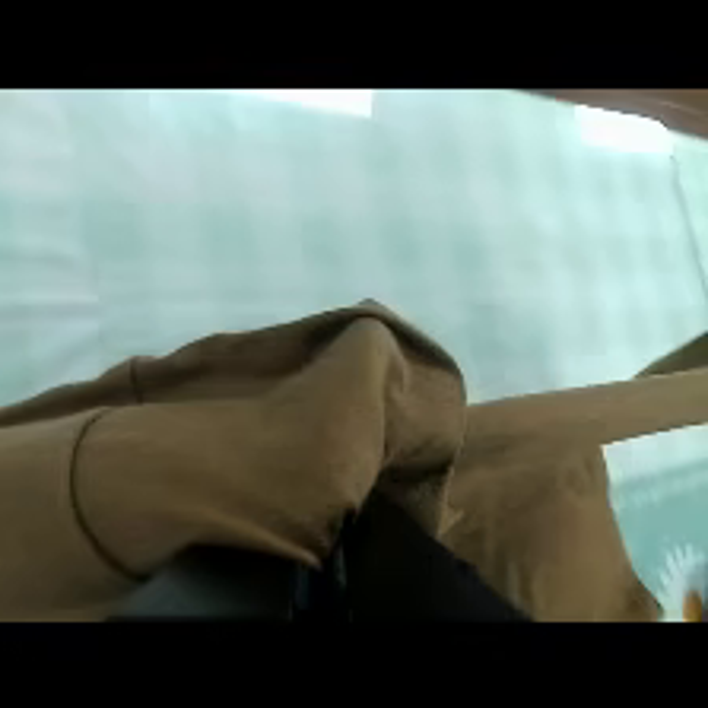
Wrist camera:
Distance from pixel <227, 242> to pixel <306, 214>? Use cm. Tell me briefly.
The segment joining pixel <306, 214> and pixel <227, 242> has a length of 7.3 cm.

Distance from pixel <706, 173> to pixel <300, 131>? Use cm. Tell me briefly.
The segment joining pixel <300, 131> and pixel <706, 173> has a length of 59.3 cm.

Distance from pixel <166, 125> to pixel <249, 182>? Use cm. Tell me briefly.
The segment joining pixel <249, 182> and pixel <166, 125> has a length of 6.6 cm.

am i right that pixel <227, 242> is further from camera than pixel <706, 173>
Write 1 for yes and 0 for no.
0

Say whether pixel <300, 131> is located less than 20 cm from the camera that shot this. Write 1 for yes and 0 for no.
0

Next: pixel <249, 182> or pixel <23, 239>, which is closer to the camera? Tell me briefly.
Of pixel <23, 239> and pixel <249, 182>, the one nearer the lens is pixel <23, 239>.

